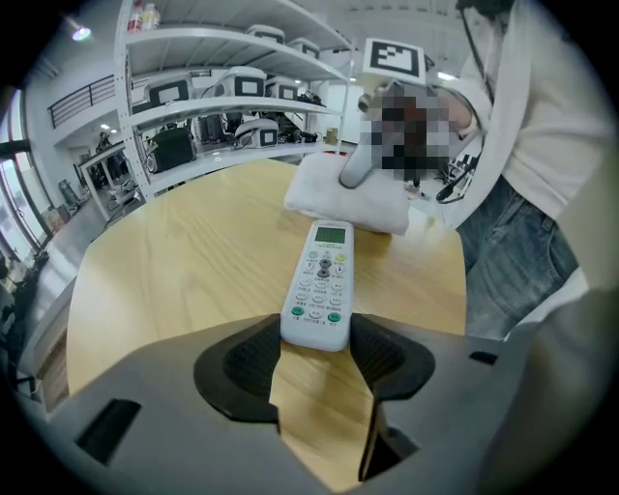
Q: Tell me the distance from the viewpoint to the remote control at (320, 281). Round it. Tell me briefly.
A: Approximately 0.11 m.
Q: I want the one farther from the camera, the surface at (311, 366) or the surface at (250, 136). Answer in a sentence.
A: The surface at (250, 136) sits farther back.
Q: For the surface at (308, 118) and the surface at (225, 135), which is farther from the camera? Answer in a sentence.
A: My answer is the surface at (225, 135).
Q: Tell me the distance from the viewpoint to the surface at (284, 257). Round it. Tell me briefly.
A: Somewhere near 0.16 m.
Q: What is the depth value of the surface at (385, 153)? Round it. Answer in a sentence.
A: The surface at (385, 153) sits about 0.13 m away.
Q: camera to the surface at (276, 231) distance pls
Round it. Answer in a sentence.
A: Its depth is about 0.18 m.
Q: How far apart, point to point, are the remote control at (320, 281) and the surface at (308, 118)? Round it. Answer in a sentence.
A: They're about 2.33 m apart.
